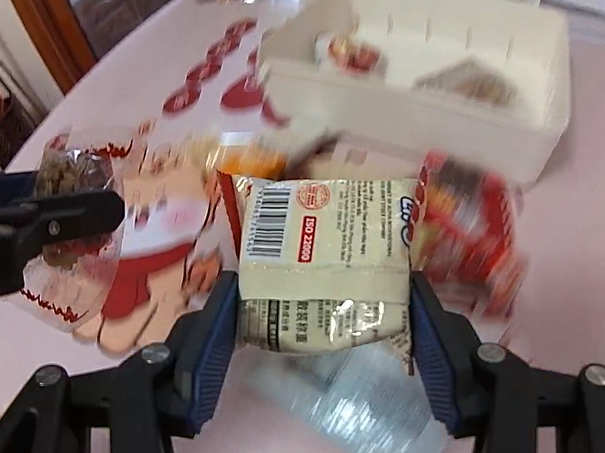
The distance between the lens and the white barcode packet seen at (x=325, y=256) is 10.6 cm.
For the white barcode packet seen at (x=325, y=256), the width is 4.9 cm.
